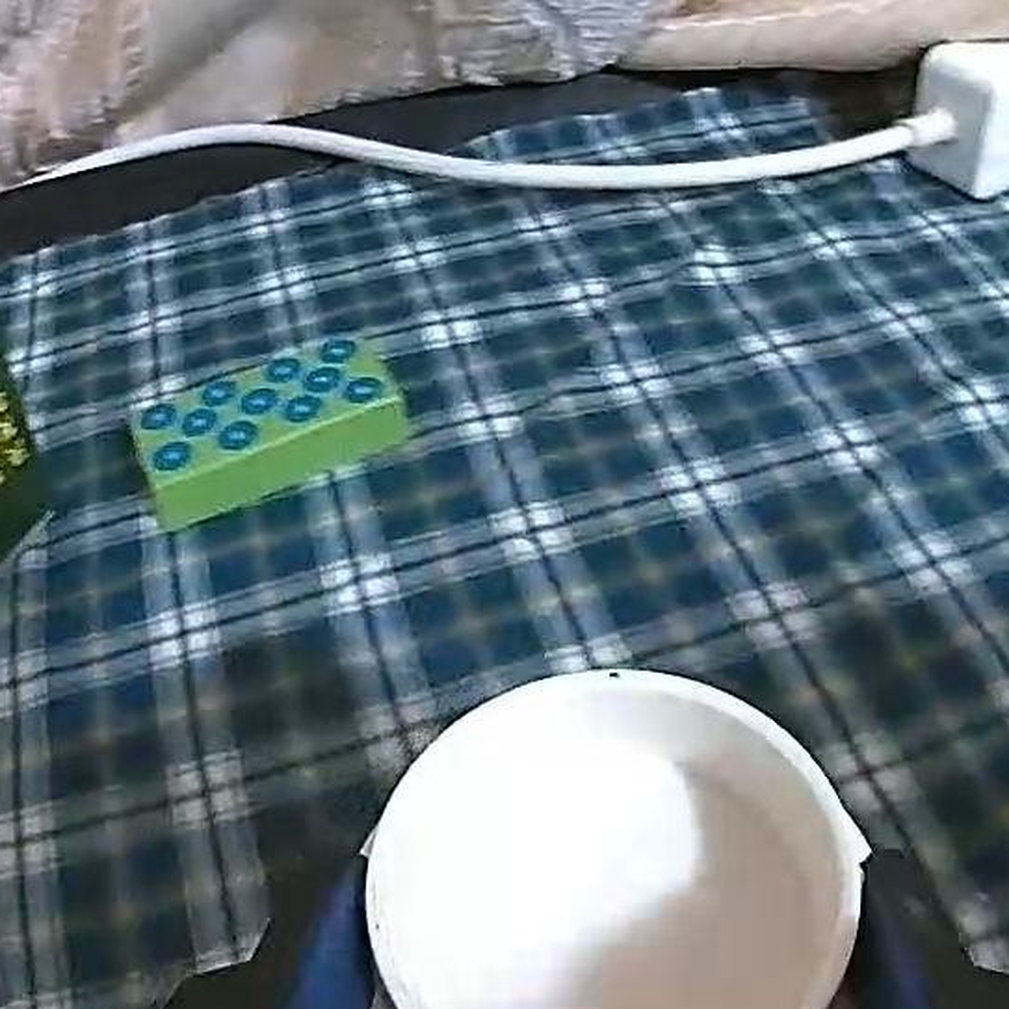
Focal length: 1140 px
**Trading the positions of the small green block at (x=235, y=441) and the white cup, which of them, the white cup or the small green block at (x=235, y=441), moves to the left?**
the white cup

**Picture a shutter sliding down over the image from the top. Which gets covered first: the small green block at (x=235, y=441) or the white cup?**
the small green block

**To crop away whatever lies beyond the small green block at (x=235, y=441), on the side opposite the white cup, which edge of the image would you trim, right or left?**
left

